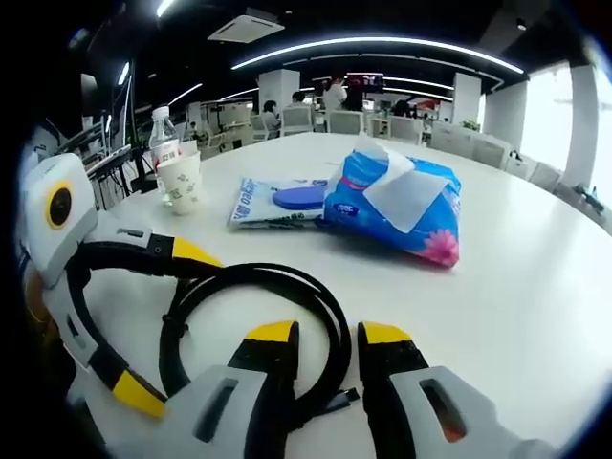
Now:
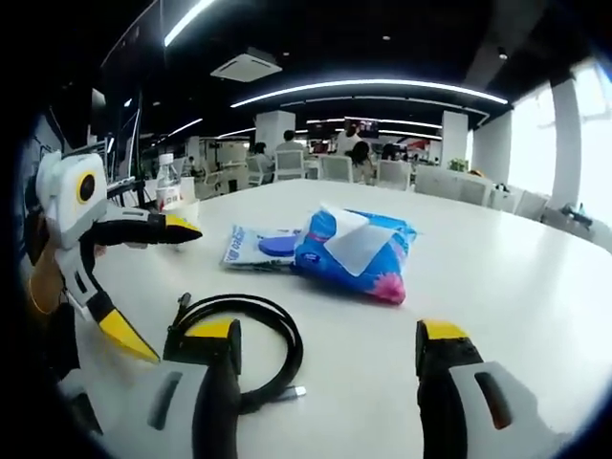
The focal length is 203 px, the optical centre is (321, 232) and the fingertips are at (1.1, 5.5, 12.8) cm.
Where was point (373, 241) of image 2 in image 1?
[424, 191]
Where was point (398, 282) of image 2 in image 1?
[451, 242]
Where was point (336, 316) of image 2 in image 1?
[377, 281]
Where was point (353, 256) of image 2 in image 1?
[400, 209]
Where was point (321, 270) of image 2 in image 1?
[360, 224]
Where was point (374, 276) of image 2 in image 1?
[424, 234]
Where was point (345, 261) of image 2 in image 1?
[391, 214]
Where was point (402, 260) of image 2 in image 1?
[457, 215]
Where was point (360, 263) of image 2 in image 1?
[410, 217]
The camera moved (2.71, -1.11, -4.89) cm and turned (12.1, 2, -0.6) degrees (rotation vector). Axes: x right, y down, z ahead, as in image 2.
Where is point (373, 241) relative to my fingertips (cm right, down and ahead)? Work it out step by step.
Same point in image 1: (424, 191)
Lens distortion: too large to triangulate
Depth ≈ 21.2 cm
Right of the camera ≈ 5.6 cm
Down from the camera ≈ 1.0 cm
From the fingertips = (right, down, depth) - fingertips = (5.6, 1.0, 21.2) - (1.1, 5.5, 12.8) = (4.5, -4.5, 8.4) cm
Would the fingertips close on that exact spot? no
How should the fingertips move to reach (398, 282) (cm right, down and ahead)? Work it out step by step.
Same point in image 1: (451, 242)
Lens distortion: too large to triangulate
Depth ≈ 19.8 cm
Right of the camera ≈ 8.1 cm
Down from the camera ≈ 5.3 cm
From the fingertips = (right, down, depth) - fingertips = (8.1, 5.3, 19.8) - (1.1, 5.5, 12.8) = (7.0, -0.2, 7.0) cm
Would the fingertips close on that exact spot? no
